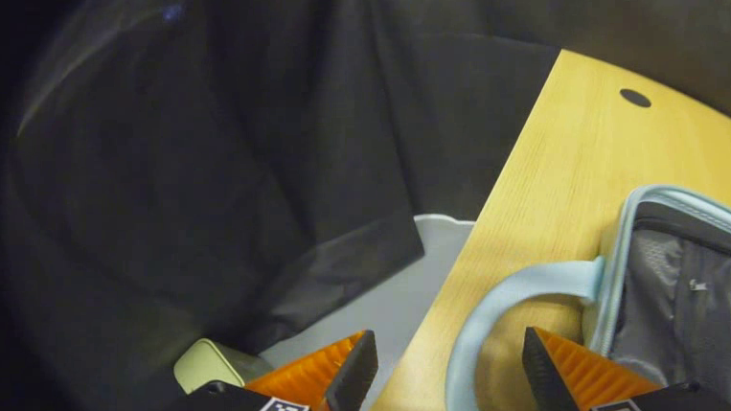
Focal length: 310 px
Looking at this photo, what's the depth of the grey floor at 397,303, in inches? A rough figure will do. ~36 in.
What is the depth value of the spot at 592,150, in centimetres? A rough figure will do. ~25 cm.
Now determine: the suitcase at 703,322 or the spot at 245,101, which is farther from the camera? The spot at 245,101.
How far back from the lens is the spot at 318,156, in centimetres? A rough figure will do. ~61 cm.
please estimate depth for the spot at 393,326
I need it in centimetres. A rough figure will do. ~87 cm.
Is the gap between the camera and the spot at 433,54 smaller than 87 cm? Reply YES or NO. YES.
